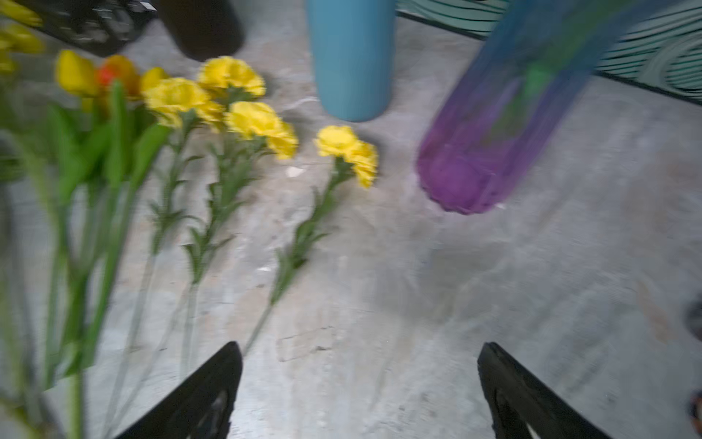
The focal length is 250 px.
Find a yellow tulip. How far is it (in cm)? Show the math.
Position in the image: (76, 81)
Endpoints: (72, 93), (83, 58)
Size in the image = sqrt((83 - 72)^2 + (93 - 58)^2) = 37 px
Physical size: about 4.0 cm
Depth = focal length * physical size / size in the image = 250 * 4.0 / 37 = 27.0 cm
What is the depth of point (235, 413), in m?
0.220
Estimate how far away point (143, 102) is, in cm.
30.7
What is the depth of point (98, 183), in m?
0.283
